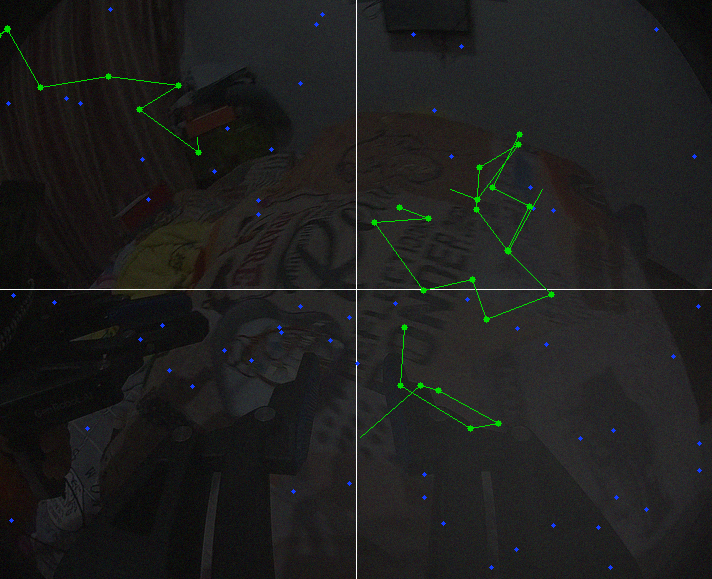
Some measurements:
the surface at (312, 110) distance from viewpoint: 1.370m
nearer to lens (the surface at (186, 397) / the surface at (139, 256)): the surface at (186, 397)
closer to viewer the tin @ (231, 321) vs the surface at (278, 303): the tin @ (231, 321)
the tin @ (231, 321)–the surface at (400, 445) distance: 0.177m
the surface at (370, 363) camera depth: 0.209m
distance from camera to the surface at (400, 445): 0.075m
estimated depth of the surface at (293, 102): 1.371m
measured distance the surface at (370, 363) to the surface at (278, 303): 0.108m
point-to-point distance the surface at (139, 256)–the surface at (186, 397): 0.431m
